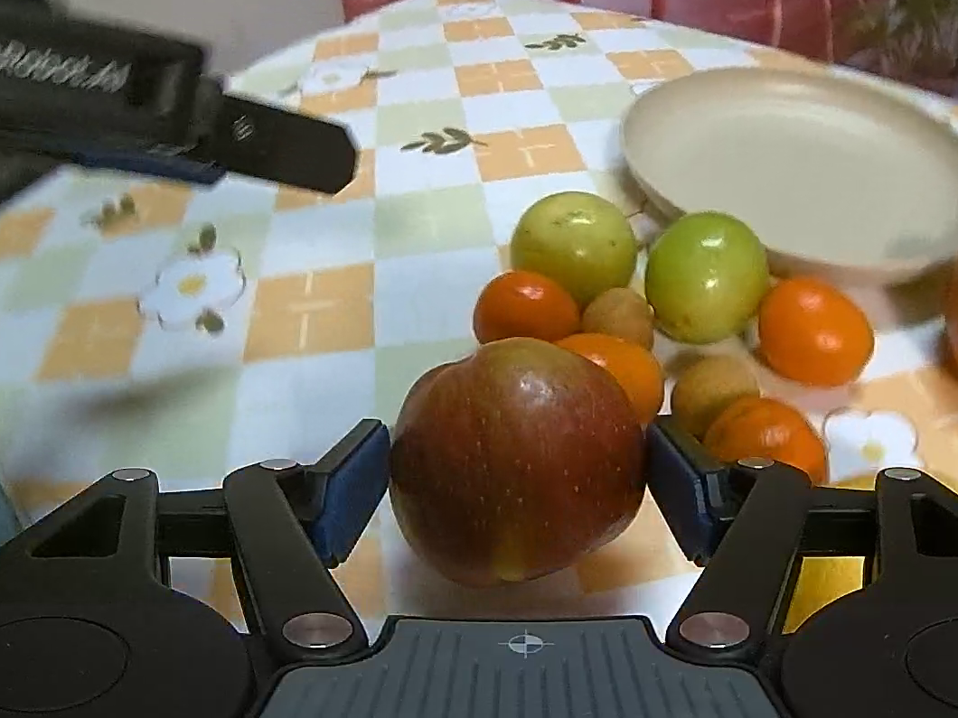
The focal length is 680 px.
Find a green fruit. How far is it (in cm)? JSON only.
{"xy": [707, 281], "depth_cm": 23.1}
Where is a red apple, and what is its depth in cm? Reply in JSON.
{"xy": [515, 443], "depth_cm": 11.7}
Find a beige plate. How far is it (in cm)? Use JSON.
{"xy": [857, 187], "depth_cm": 32.4}
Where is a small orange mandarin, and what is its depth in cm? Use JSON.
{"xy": [756, 427], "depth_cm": 18.1}
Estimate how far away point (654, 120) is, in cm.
36.1
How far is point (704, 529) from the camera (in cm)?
9.6
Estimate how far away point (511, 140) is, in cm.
38.9
